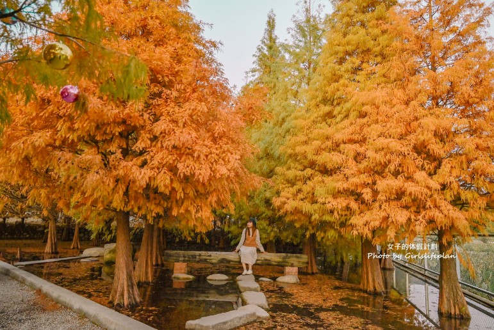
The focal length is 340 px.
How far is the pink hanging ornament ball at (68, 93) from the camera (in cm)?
379.7
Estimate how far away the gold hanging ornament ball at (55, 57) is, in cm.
307.8
